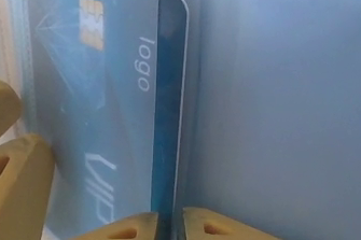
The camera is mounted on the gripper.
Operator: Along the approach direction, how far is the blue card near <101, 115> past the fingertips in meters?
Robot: 0.024 m
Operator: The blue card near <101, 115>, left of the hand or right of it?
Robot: Left
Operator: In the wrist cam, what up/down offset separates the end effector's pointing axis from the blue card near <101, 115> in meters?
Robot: 0.014 m up
